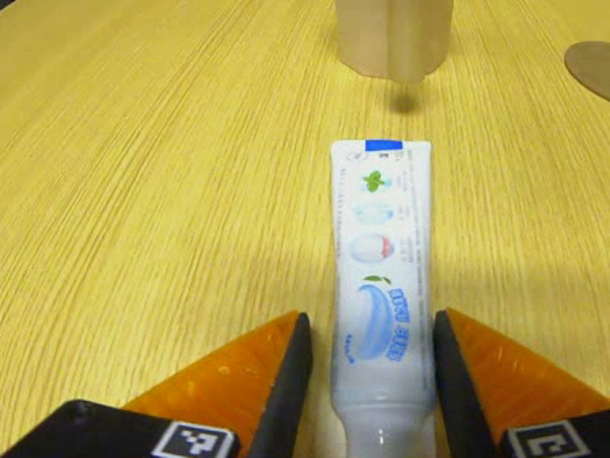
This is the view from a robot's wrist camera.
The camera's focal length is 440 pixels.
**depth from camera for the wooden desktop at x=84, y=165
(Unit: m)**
around 0.215 metres

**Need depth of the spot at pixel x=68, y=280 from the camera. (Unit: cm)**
around 17.6 centimetres

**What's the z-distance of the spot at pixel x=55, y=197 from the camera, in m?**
around 0.203 metres

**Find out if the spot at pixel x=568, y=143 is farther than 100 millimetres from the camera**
yes

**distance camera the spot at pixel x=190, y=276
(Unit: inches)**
around 6.8 inches

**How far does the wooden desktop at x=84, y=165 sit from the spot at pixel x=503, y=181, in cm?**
around 21.4 centimetres

